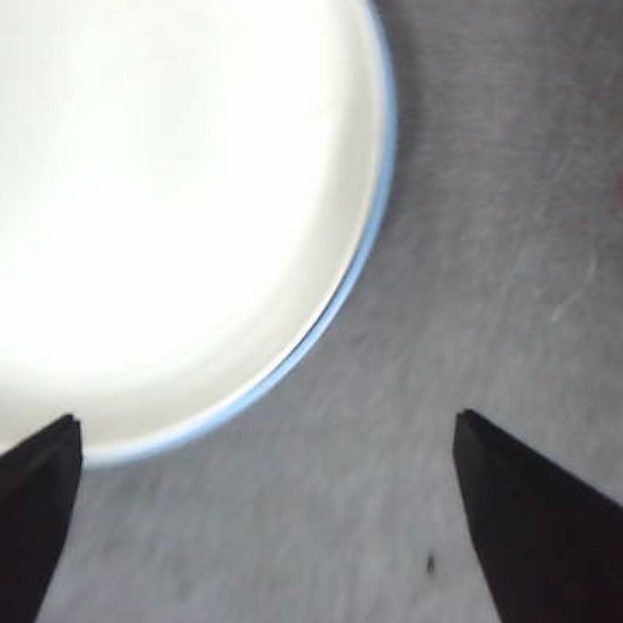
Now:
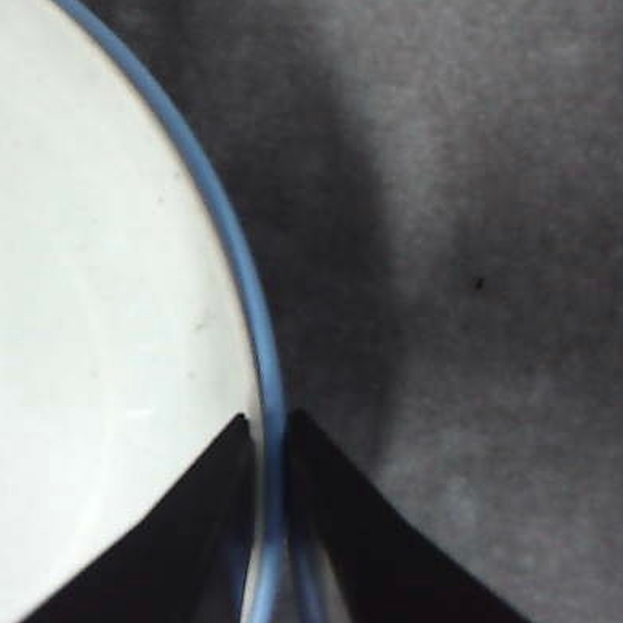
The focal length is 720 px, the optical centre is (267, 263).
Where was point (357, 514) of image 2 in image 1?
on the gripper
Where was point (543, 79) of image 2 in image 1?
out of view
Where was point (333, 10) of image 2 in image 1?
out of view
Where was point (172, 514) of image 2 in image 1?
on the gripper
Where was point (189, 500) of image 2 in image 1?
on the gripper
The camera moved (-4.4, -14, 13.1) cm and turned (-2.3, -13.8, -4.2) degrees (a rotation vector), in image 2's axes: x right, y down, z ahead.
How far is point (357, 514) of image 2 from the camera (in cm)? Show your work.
Match in image 1: it moves with the camera, so can't triangulate
Depth by eye ≈ 8.7 cm
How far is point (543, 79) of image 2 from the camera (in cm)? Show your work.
Match in image 1: out of view, so can't triangulate
Depth by eye ≈ 13.2 cm
